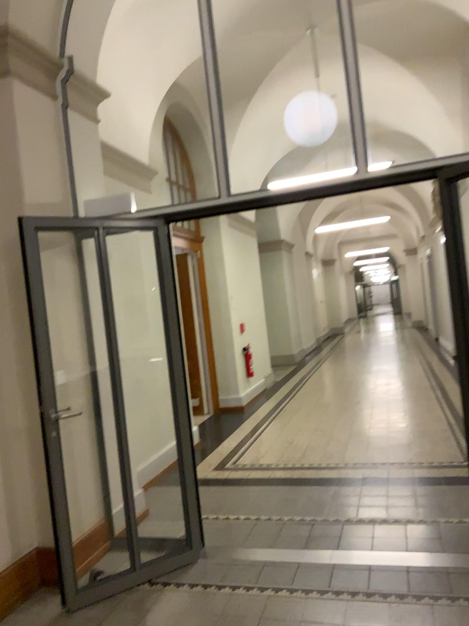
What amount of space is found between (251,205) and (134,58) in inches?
106

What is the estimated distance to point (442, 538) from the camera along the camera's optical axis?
123 inches

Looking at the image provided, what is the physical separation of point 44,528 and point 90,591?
50 centimetres

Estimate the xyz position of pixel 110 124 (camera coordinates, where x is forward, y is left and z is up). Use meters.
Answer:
(4.66, 1.10, 1.62)

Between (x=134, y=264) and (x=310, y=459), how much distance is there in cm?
238

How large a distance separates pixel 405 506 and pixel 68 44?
393 centimetres

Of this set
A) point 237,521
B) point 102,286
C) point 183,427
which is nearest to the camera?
point 102,286

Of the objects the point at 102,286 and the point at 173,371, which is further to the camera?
the point at 173,371

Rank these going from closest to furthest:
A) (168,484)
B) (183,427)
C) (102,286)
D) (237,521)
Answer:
1. (102,286)
2. (183,427)
3. (237,521)
4. (168,484)

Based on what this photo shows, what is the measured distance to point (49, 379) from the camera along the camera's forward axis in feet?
9.17

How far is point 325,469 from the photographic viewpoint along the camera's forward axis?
4520 mm

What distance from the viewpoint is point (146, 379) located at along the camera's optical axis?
188 inches

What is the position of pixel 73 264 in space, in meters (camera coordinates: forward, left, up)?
(3.35, 1.03, 0.27)

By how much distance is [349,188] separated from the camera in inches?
120

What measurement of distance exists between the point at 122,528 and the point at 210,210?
85.6 inches

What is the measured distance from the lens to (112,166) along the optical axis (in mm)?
4684

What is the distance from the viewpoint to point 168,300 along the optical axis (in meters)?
3.22

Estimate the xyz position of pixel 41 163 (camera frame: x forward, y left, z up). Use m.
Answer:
(3.26, 1.20, 0.89)

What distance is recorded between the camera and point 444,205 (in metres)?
2.69

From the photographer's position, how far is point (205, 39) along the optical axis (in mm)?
3201

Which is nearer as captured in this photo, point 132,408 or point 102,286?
point 102,286

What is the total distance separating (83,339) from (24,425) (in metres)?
0.63

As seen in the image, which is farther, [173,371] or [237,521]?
[237,521]
